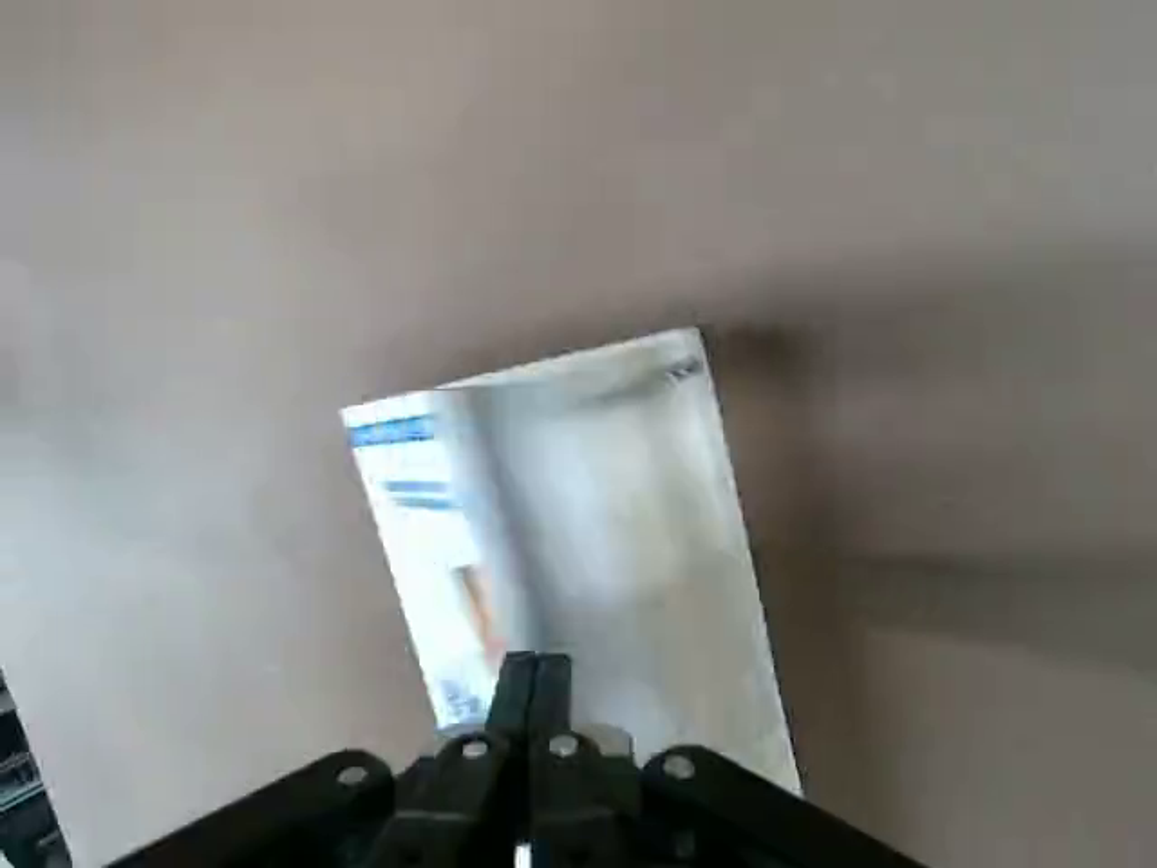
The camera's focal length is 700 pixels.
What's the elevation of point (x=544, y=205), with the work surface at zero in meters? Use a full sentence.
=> Relative to the work surface, the height of point (x=544, y=205) is 0.000 m.
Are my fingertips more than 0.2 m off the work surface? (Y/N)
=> N.
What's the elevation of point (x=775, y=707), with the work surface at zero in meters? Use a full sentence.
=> Point (x=775, y=707) is 0.000 m above the work surface.
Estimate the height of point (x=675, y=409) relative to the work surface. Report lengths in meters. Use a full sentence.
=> Relative to the work surface, the height of point (x=675, y=409) is 0.017 m.
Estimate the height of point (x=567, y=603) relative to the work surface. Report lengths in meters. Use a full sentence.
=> Point (x=567, y=603) is 0.057 m above the work surface.
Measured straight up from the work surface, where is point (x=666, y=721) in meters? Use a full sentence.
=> Relative to the work surface, the height of point (x=666, y=721) is 0.042 m.
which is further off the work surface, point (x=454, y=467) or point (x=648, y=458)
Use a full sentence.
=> The one that's higher is point (x=454, y=467).
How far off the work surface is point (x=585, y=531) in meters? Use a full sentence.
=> Relative to the work surface, the height of point (x=585, y=531) is 0.049 m.
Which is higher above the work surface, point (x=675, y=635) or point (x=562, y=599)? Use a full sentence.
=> Of point (x=675, y=635) and point (x=562, y=599), point (x=562, y=599) is higher.
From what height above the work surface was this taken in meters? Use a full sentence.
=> The camera is 0.187 m above the work surface.
